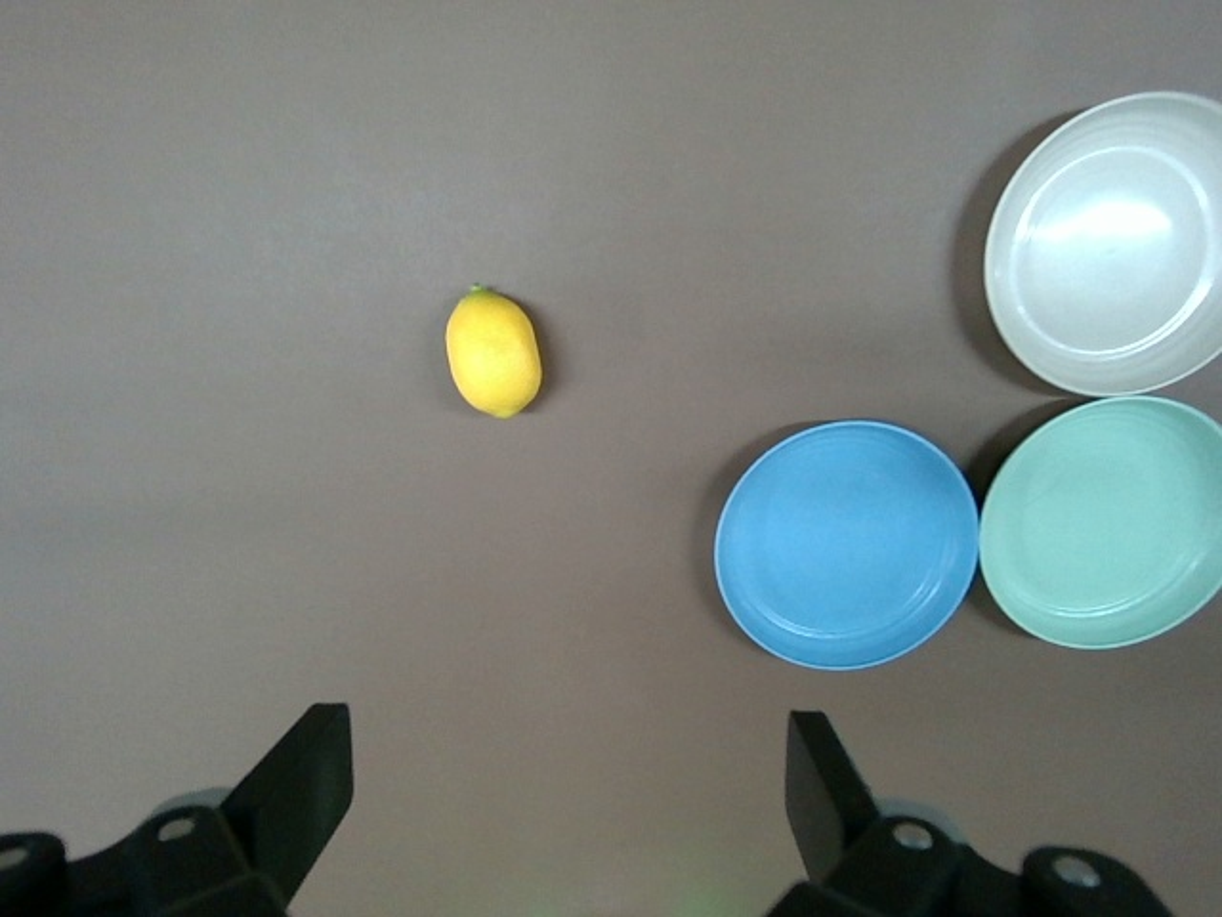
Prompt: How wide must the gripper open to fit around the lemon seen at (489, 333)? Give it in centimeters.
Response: 5.8 centimeters

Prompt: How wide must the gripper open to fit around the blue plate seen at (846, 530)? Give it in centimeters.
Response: 19.6 centimeters

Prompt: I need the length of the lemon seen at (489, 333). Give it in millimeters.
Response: 90 millimeters

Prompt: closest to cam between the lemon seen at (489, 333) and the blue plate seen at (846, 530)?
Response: the lemon

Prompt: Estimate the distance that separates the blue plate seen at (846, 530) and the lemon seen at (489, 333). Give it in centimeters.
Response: 30.6 centimeters

